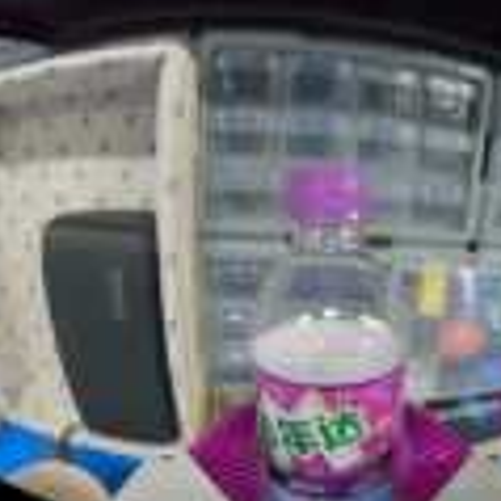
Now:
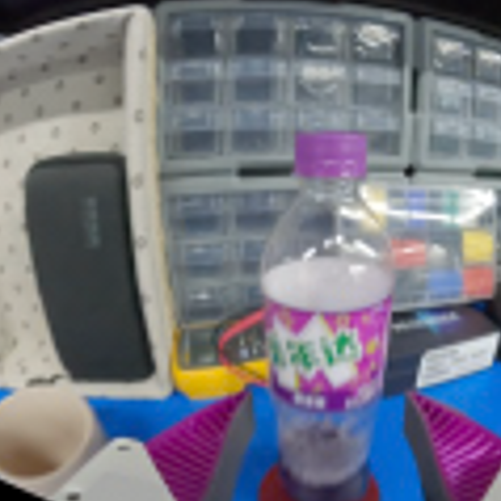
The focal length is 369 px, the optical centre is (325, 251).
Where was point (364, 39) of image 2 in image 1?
[437, 97]
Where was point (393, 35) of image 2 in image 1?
[469, 94]
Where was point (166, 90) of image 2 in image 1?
[208, 139]
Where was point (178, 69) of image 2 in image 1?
[224, 116]
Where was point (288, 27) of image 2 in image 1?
[352, 75]
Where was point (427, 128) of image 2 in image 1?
[495, 200]
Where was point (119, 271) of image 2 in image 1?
[147, 348]
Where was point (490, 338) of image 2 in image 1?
out of view
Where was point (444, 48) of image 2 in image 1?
out of view
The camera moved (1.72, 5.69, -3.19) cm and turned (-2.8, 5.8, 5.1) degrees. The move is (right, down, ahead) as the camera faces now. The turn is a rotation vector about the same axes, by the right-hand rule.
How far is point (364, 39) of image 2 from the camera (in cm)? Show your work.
Match in image 1: (437, 97)
Lens distortion: too large to triangulate
Estimated depth: about 34.5 cm
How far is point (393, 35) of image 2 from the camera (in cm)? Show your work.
Match in image 1: (469, 94)
Lens distortion: too large to triangulate
Estimated depth: about 34.8 cm
